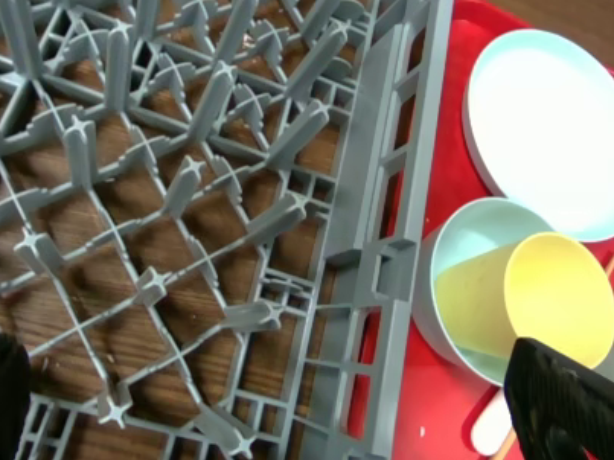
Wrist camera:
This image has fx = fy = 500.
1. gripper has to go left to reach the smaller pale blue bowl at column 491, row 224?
No
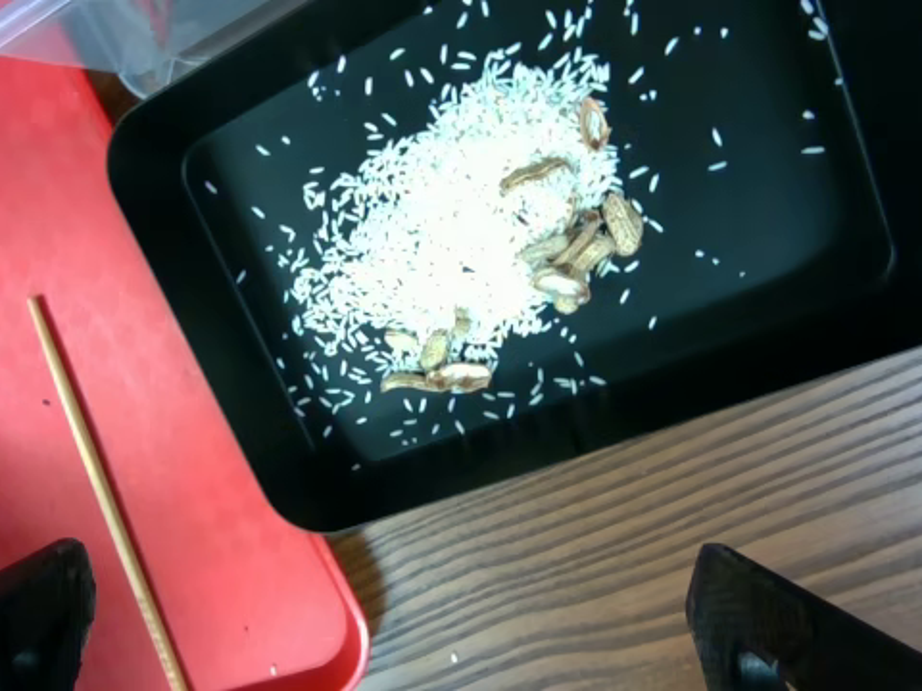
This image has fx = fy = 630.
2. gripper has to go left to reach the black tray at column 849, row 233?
No
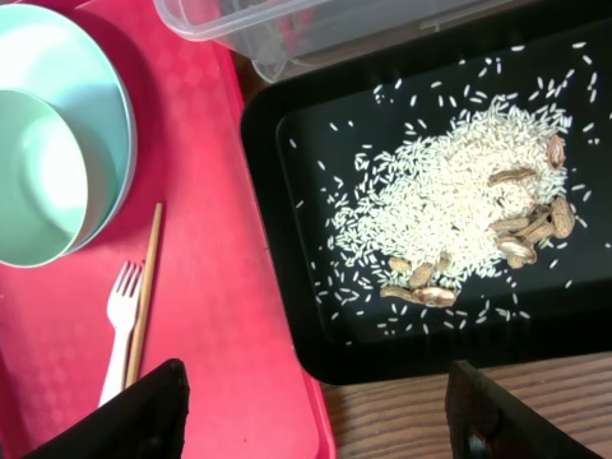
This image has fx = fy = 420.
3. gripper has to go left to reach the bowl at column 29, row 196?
Yes
